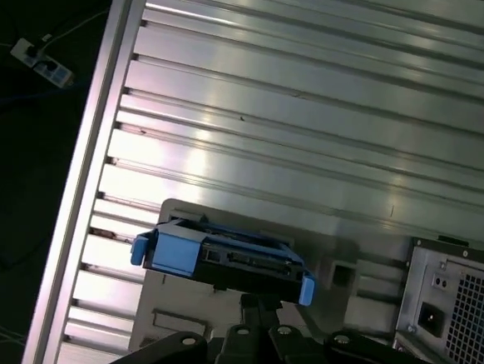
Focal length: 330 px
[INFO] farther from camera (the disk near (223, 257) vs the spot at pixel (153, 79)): the spot at pixel (153, 79)
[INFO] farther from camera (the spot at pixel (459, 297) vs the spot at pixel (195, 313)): the spot at pixel (195, 313)
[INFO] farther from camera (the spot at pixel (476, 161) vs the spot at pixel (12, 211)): the spot at pixel (12, 211)
